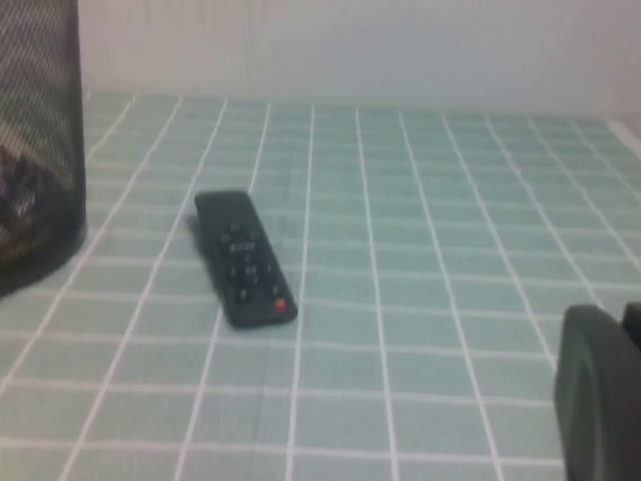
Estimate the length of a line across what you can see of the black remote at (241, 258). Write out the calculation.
True size ~ 4.1 cm
Opposite edges: (213, 267), (271, 249)
Size in pixels = sqrt((271 - 213)**2 + (267 - 249)**2) = 61 px
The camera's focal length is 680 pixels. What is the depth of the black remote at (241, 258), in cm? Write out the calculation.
Distance = focal length * true size / size in pixels = 680 * 4.1 / 61 = 45.7 cm
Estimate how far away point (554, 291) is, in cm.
47.9
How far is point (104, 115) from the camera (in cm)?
71.1
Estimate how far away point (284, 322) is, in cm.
42.2
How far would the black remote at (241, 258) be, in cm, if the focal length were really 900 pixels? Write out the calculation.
Distance = focal length * true size / size in pixels = 900 * 4.1 / 61 = 60.5 cm
